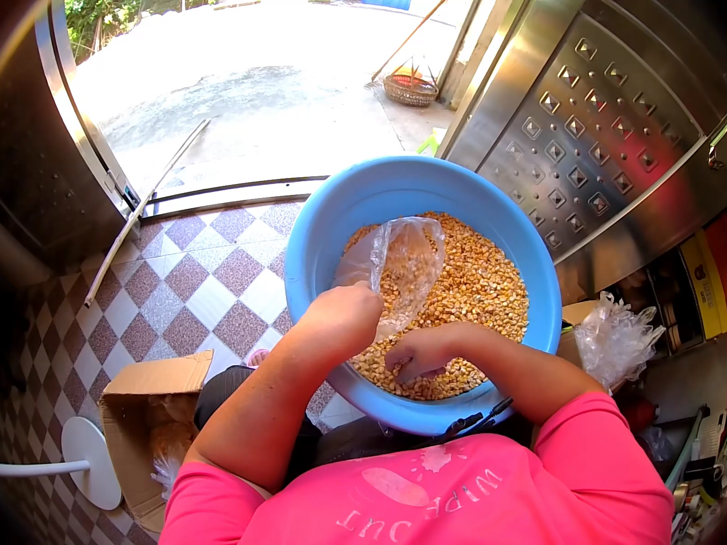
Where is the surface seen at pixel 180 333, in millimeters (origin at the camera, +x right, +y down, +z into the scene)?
(-579, 189, 728)

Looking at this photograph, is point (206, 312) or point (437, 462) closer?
point (437, 462)

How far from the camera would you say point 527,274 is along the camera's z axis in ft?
1.557

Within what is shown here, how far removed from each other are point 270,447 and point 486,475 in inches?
8.51

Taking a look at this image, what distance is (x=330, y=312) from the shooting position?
0.288m

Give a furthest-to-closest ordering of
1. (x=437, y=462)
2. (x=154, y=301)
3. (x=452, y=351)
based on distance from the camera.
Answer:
(x=154, y=301) > (x=452, y=351) > (x=437, y=462)

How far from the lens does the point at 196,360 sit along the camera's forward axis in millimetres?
523

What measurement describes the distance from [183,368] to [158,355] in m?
0.319

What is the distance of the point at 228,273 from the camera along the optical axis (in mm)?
846

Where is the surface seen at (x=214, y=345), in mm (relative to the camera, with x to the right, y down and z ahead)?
(-455, 218, 742)

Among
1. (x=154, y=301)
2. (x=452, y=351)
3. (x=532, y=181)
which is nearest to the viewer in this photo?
(x=452, y=351)

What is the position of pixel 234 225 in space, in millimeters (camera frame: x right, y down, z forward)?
(-464, -171, 922)

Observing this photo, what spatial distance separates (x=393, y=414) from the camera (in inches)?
11.44

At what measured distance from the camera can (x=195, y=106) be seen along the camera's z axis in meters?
1.532

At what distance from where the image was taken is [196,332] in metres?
0.747

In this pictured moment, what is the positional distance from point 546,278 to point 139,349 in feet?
3.676

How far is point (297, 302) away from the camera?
326 millimetres

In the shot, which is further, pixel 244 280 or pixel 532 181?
pixel 244 280

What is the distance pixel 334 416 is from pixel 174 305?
62.2 cm

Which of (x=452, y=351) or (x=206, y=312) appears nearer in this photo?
(x=452, y=351)

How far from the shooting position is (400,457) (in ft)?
0.776

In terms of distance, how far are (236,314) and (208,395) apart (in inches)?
19.75

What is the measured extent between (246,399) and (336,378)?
0.340 feet
